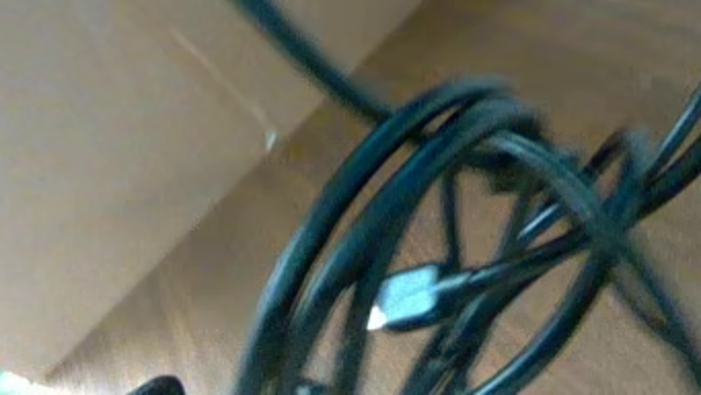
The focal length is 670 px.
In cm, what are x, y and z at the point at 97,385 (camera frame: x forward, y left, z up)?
(78.1, 27.1, -20.4)

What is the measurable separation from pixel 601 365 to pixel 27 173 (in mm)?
609

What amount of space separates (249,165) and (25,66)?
264 millimetres

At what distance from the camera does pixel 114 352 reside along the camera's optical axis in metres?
0.80

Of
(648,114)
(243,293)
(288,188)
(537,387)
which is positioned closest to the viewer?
(537,387)

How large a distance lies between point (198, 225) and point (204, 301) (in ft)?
0.43

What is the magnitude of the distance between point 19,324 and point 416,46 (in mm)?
556

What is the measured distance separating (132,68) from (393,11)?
1.064 ft

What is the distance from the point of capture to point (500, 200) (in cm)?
57.7

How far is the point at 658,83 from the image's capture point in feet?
1.79

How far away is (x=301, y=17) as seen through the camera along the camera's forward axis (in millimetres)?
808

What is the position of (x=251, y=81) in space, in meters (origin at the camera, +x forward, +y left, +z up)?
(0.813, 0.114, 0.139)

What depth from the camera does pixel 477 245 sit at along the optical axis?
56.3cm

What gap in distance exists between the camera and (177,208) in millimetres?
841

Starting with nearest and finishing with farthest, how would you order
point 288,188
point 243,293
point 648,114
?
point 648,114 < point 243,293 < point 288,188

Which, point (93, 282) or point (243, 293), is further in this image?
point (93, 282)

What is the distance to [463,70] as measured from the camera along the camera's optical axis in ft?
2.38

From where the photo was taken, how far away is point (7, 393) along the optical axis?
267.2cm

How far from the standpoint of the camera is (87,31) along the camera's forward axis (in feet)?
2.35

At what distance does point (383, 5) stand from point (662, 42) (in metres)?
0.38

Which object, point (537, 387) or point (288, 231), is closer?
point (537, 387)

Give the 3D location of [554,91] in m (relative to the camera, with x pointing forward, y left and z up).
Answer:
(0.620, -0.196, 0.102)
